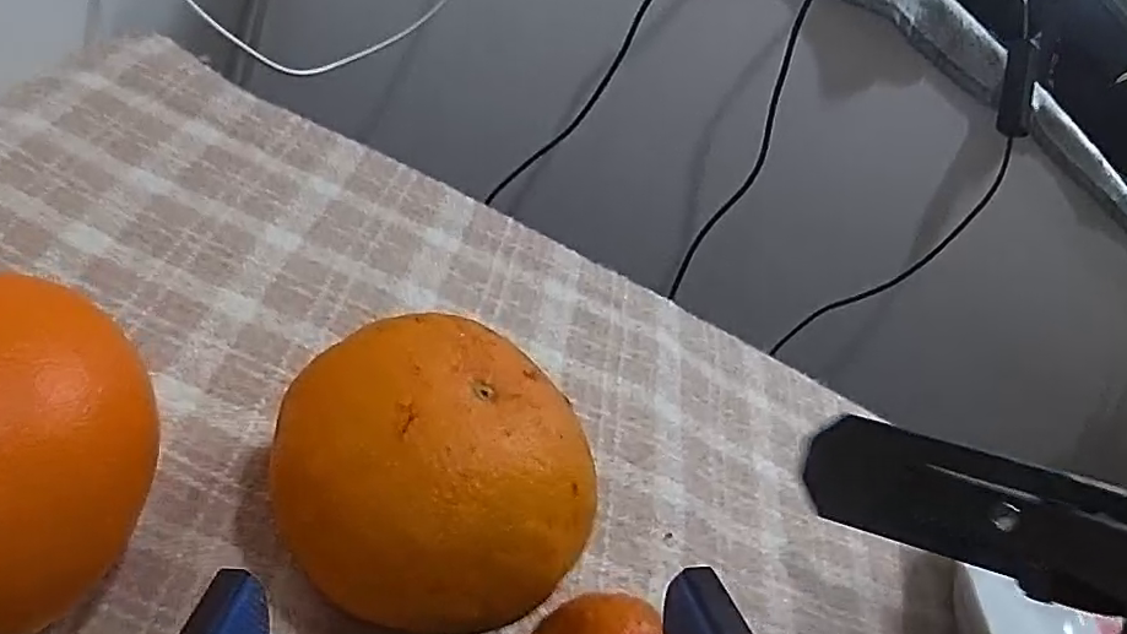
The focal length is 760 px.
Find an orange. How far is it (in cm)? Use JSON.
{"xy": [433, 470], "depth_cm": 13.6}
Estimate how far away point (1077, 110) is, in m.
0.91
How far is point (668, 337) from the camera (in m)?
0.30
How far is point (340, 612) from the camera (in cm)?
16.3
